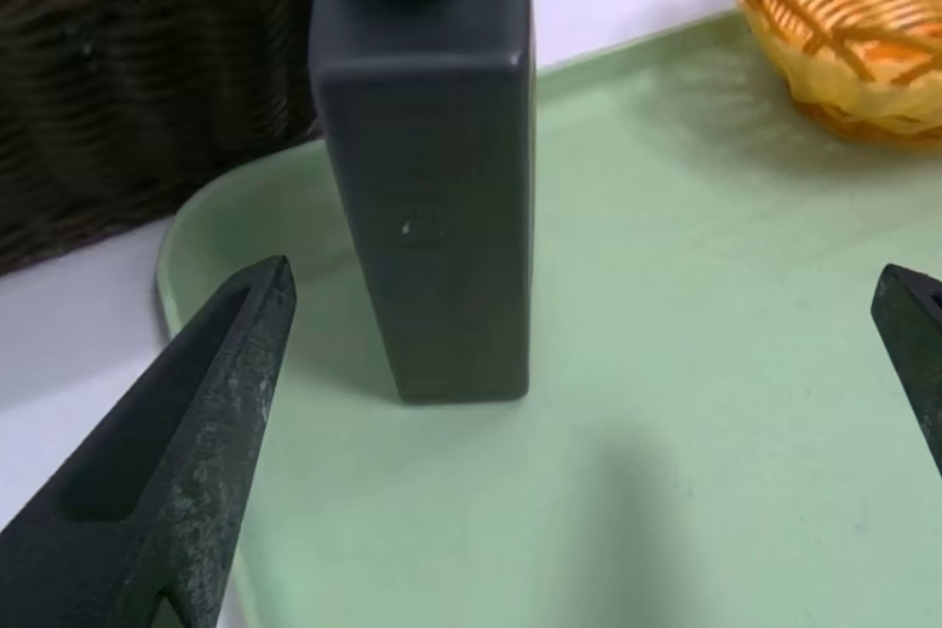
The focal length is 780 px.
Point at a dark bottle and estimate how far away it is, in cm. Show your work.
Position in the image: (423, 3)
Opposite edges: (326, 135), (533, 135)
Span in pixels = 533 - 326 = 207 px
True span ≈ 3.2 cm
Distance = focal length · true span / span in pixels = 780 · 3.2 / 207 = 12.1 cm
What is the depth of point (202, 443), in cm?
8.6
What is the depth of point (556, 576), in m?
0.169
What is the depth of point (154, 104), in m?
0.189
